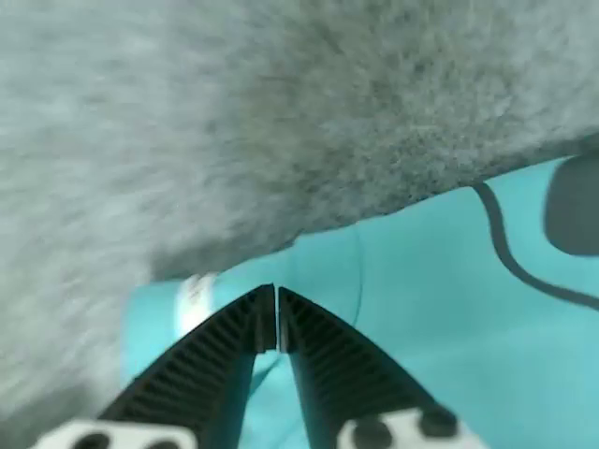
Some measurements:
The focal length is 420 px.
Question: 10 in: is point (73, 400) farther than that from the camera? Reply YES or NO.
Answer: NO.

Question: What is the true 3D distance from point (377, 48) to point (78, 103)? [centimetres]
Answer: 10.0 cm.

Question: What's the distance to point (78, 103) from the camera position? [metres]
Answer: 0.141 m.

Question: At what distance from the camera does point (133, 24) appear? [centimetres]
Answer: 13.6 cm.

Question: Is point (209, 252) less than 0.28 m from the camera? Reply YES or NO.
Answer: YES.

